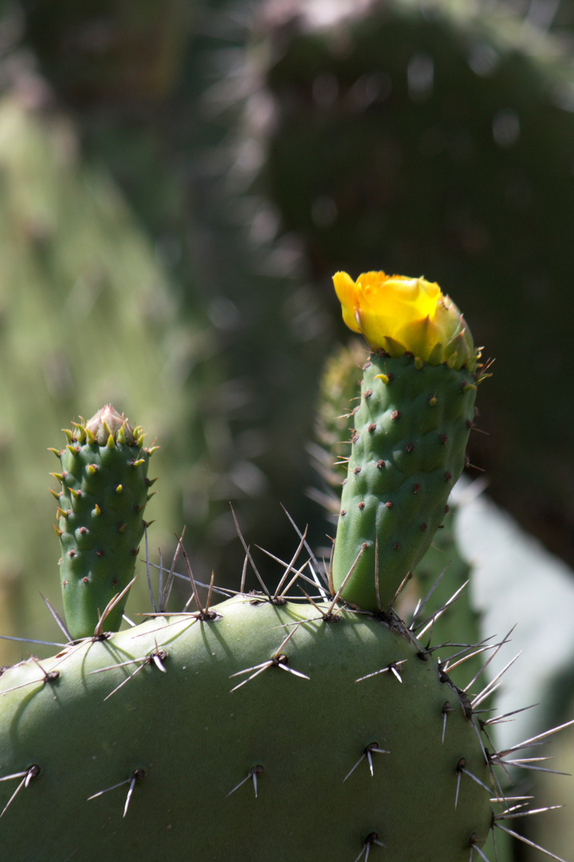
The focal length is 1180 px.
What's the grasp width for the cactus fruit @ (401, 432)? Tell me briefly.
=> Measured across, the cactus fruit @ (401, 432) comes to 2.9 cm.
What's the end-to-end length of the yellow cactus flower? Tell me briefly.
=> End to end, the yellow cactus flower spans about 4.0 cm.
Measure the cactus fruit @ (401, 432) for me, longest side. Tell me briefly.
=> The longest side of the cactus fruit @ (401, 432) is approximately 8.4 cm.
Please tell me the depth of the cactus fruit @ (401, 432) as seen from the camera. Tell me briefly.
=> The cactus fruit @ (401, 432) is at a depth of 29.9 cm.
